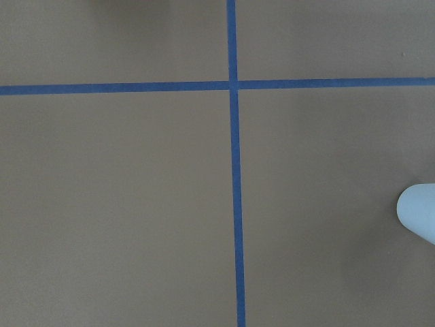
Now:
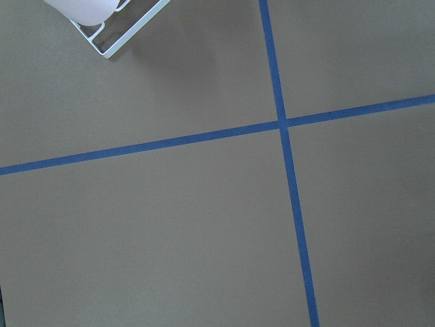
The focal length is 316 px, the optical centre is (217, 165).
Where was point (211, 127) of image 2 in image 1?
[156, 77]
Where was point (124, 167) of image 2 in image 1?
[50, 108]
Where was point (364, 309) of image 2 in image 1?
[289, 278]
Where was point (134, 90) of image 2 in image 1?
[71, 22]
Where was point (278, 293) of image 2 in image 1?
[208, 259]
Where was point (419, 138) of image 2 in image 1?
[359, 118]
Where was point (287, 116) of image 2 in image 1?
[239, 78]
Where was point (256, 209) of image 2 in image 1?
[195, 171]
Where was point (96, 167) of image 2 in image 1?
[16, 104]
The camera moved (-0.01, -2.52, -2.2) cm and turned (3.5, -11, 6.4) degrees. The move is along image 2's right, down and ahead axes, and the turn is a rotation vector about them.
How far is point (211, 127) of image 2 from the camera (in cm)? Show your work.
In image 1: (156, 77)
Lens distortion: small
With the camera's turn undone = (156, 77) rotated by (-3.5, 11, -6.4) degrees = (210, 103)
Disparity in y = 103 - 127 = -24 px
Pixels from centre = 103 - 165 = -62 px
Depth = (focal length * move down - pixels from centre * move ahead) / disparity = (316 * (-2.52) - (-62) * (-2.2)) / (-24) = (-796.32 - 136.4) / (-24) = -932.72 / (-24) = 38.9 cm
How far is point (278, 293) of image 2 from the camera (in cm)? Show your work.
In image 1: (208, 259)
Lens distortion: small
With the camera's turn undone = (208, 259) rotated by (-3.5, 11, -6.4) degrees = (282, 279)
Disparity in y = 279 - 293 = -14 px
Pixels from centre = 279 - 165 = 114 px
Depth = (focal length * move down - pixels from centre * move ahead) / disparity = (316 * (-2.52) - 114 * (-2.2)) / (-14) = (-796.32 - (-250.8)) / (-14) = -545.52 / (-14) = 39.0 cm
